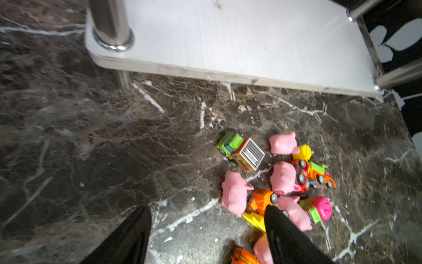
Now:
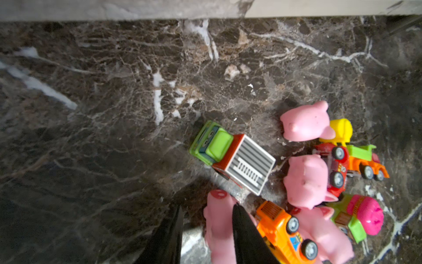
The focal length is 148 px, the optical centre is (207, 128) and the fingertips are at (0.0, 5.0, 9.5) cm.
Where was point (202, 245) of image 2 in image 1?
[218, 207]
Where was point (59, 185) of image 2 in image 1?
[150, 150]
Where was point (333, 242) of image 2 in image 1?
[298, 214]
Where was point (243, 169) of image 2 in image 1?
[248, 154]
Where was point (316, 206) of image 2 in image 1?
[289, 195]
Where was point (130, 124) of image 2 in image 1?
[187, 126]
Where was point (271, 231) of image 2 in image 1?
[261, 200]
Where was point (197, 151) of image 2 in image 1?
[222, 145]
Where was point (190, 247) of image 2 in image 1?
[211, 206]
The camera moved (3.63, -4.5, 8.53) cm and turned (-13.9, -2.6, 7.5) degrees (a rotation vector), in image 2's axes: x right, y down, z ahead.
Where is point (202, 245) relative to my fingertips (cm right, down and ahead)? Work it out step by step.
Match in image 1: (218, 207)
Lens distortion: small
With the camera's turn undone = (218, 207) rotated by (13.9, 2.6, -7.5) degrees = (231, 164)
Parallax in y = 164 - 245 = -81 px
Pixels from centre = 164 - 128 = 36 px
Depth = (focal length · move down - pixels from centre · move ahead) / parallax = (148 · (-4.5) - 36 · 8.53) / (-81) = (-666 - 307.08) / (-81) = -973.08 / (-81) = 12.0 cm
Right of the camera ≈ -0.4 cm
Down from the camera ≈ 8.9 cm
From the fingertips = (right, down, depth) - fingertips = (-0.4, 8.9, 12.0) - (0.0, 5.0, 9.5) = (-0.4, 3.9, 2.5) cm
If I closed now, would that point be between the fingertips? no
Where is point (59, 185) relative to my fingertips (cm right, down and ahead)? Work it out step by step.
Match in image 1: (150, 150)
Lens distortion: small
With the camera's turn undone = (150, 150) rotated by (13.9, 2.6, -7.5) degrees = (159, 121)
Parallax in x = 159 - 59 = 100 px
Pixels from centre = 159 - 207 = -48 px
Depth = (focal length · move right - pixels from centre · move ahead) / parallax = (148 · 3.63 - (-48) · 8.53) / 100 = (537.24 - (-409.44)) / 100 = 946.68 / 100 = 9.5 cm
Right of the camera = (x - centre x) · depth / focal length = (59 - 207) · 9.5 / 148 = -9.5 cm
Down from the camera = (y - centre y) · depth / focal length = (185 - 128) · 9.5 / 148 = 3.7 cm
From the fingertips = (right, down, depth) - fingertips = (-9.5, 3.7, 9.5) - (0.0, 5.0, 9.5) = (-9.5, -1.3, 0.0) cm
If I closed now, would that point be between the fingertips? no
